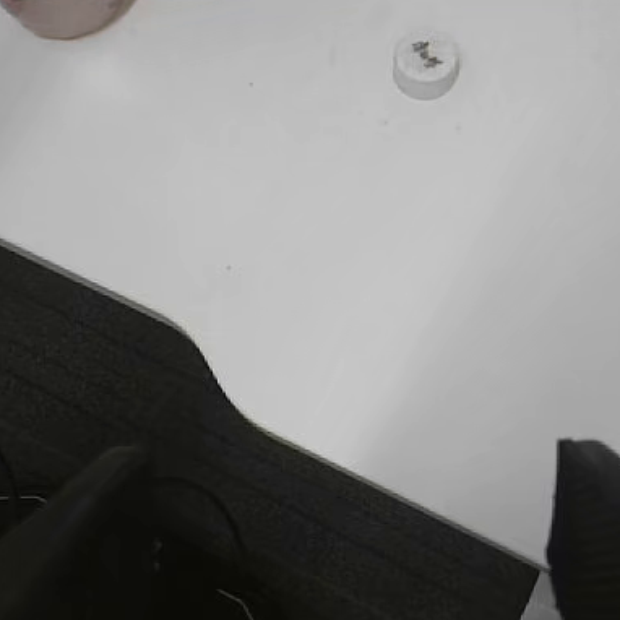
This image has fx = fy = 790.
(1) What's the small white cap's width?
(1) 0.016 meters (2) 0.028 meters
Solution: 2
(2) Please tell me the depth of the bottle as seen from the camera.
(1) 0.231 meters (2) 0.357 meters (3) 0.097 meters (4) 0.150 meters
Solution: 2
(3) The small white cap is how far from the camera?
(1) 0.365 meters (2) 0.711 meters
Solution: 1
